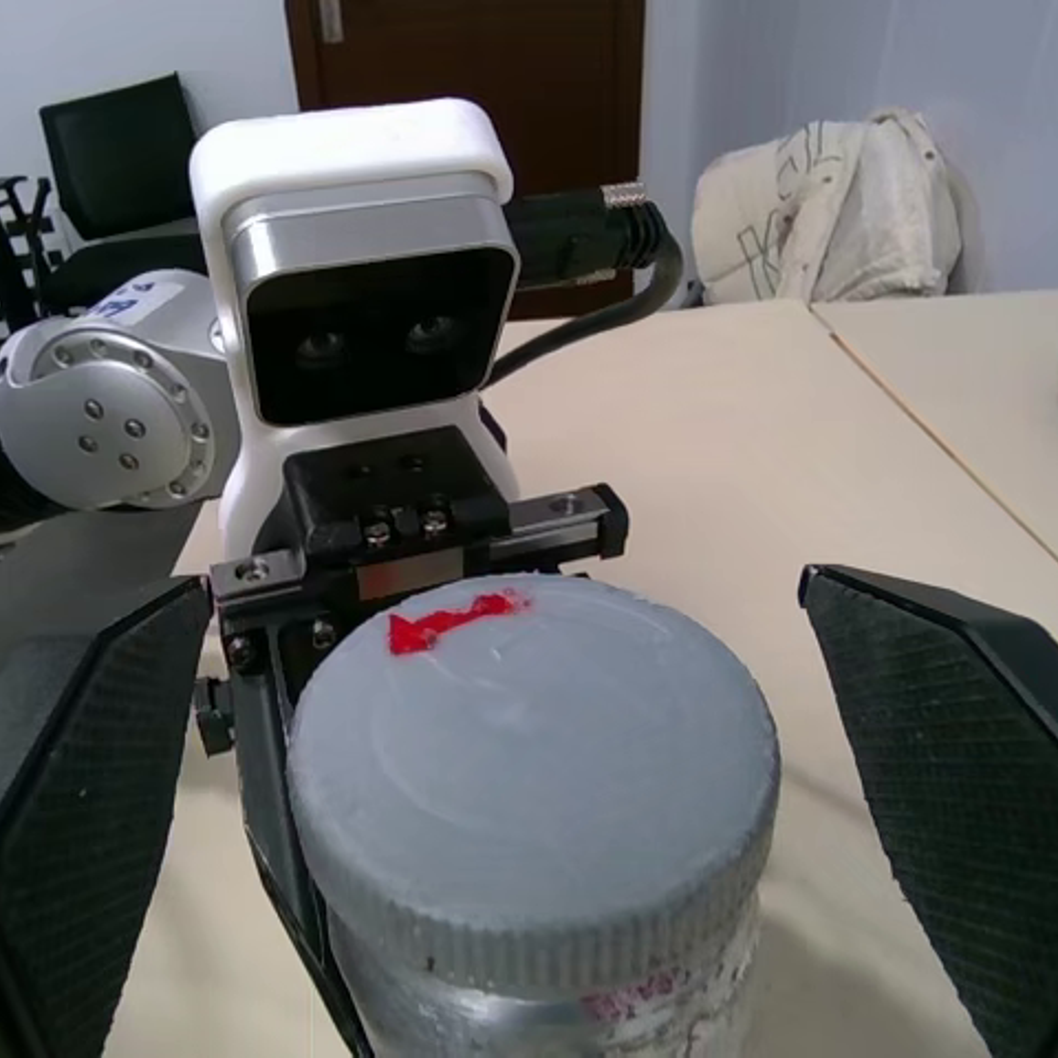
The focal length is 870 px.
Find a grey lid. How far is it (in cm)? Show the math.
Pixel: (536, 799)
Edges: (292, 782), (776, 782)
Size in the image = 776 - 292 = 484 px
Physical size ≈ 4.6 cm
Distance from the camera = focal length × physical size / size in the image = 870 × 4.6 / 484 = 8.3 cm
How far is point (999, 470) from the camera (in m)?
0.428
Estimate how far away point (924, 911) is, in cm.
7.8
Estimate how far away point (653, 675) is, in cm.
8.9
